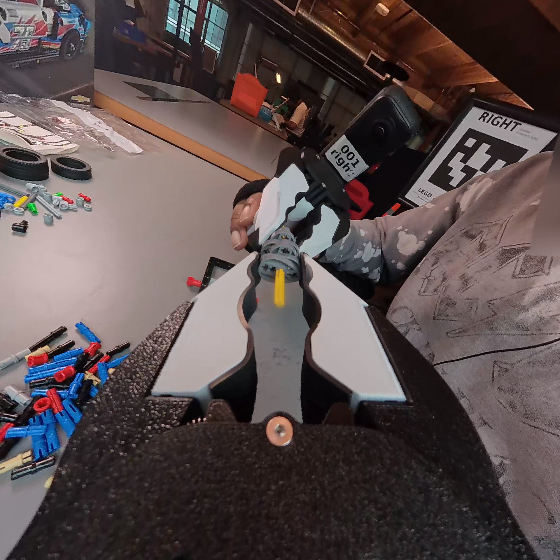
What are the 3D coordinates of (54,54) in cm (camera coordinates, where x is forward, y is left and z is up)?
(41.9, 40.3, 40.2)

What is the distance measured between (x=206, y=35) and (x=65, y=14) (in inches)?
204.34

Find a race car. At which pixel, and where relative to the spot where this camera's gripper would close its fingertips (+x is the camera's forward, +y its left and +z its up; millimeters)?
(42,39), offset (242, 399, 389)

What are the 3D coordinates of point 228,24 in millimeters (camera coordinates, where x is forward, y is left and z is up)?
(4210, 922, 4586)

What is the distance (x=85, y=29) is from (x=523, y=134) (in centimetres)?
96.6

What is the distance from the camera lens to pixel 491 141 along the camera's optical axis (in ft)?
1.99

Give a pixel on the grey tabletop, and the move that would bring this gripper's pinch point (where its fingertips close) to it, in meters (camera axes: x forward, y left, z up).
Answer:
(127, 272), offset (0.096, 0.161, -0.007)

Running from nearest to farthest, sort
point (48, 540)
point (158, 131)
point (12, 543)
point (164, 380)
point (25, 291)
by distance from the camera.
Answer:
point (48, 540)
point (164, 380)
point (12, 543)
point (25, 291)
point (158, 131)

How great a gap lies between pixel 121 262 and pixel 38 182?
0.541 ft

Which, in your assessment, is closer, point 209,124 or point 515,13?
point 209,124

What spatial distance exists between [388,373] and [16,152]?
0.45 meters

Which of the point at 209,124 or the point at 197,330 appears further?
the point at 209,124

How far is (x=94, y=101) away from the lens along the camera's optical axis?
559 millimetres

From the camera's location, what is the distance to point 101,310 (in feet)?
0.68

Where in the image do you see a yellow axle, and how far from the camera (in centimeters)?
[278,287], 11.9 centimeters

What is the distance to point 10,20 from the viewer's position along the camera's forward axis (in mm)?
352

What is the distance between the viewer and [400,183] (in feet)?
3.65

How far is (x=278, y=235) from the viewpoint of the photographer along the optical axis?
5.52 inches

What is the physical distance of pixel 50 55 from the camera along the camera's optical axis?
415 millimetres

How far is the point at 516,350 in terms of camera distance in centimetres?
19.4
